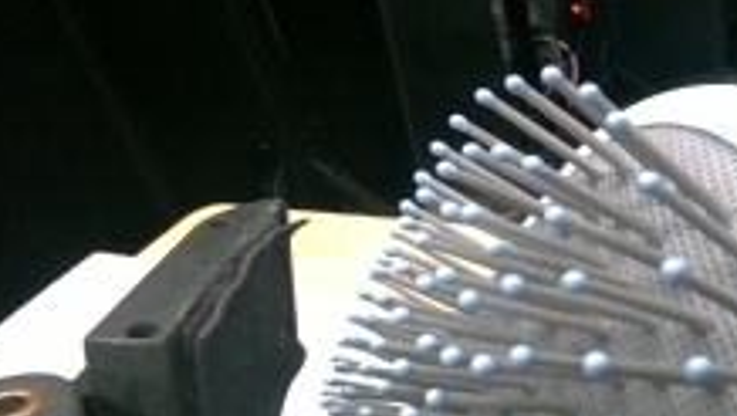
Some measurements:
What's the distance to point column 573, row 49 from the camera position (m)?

1.849m

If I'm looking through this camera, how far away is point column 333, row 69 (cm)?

143.5cm

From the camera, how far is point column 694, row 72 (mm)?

1531mm

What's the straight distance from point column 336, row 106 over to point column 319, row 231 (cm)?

98.7cm

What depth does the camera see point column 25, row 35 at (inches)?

48.9in

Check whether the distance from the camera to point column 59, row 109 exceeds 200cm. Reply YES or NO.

NO

